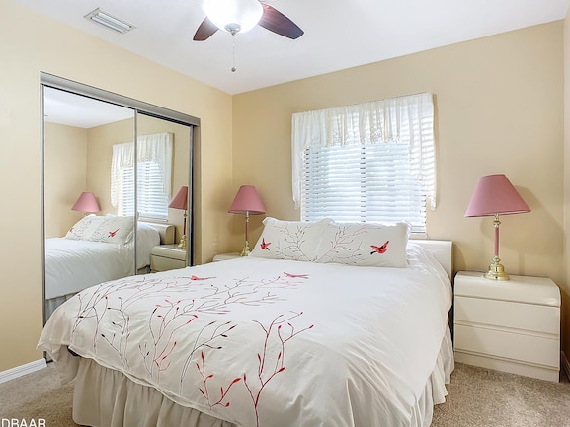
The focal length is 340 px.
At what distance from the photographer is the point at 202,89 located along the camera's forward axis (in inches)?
150

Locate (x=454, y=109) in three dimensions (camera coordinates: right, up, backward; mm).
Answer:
(1454, 891, -2974)

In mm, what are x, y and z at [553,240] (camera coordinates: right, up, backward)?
(2011, -199, -2640)

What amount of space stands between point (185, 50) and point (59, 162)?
143 centimetres

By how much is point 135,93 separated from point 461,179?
9.82 feet

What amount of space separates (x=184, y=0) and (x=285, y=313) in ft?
7.05

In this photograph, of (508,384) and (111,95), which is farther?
(111,95)

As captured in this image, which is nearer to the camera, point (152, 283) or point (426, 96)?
point (152, 283)

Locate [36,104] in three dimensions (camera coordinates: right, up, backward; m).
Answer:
(-1.79, 0.79, -2.38)

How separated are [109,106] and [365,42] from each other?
2271 mm

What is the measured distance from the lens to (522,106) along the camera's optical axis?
274 centimetres

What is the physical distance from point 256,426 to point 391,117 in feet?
9.35

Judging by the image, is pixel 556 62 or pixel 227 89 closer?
pixel 556 62

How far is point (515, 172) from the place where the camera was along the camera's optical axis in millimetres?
2762

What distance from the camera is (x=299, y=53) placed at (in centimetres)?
310

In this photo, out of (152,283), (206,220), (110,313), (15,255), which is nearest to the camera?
(110,313)

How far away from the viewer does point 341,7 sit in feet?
7.78

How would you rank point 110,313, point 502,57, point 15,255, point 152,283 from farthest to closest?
point 502,57 > point 15,255 > point 152,283 > point 110,313

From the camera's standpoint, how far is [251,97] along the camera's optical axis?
13.4ft

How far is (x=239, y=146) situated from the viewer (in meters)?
4.19

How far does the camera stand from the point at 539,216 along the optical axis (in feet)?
8.80

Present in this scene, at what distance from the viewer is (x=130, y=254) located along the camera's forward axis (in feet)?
10.3

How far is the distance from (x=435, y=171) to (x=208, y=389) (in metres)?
2.63
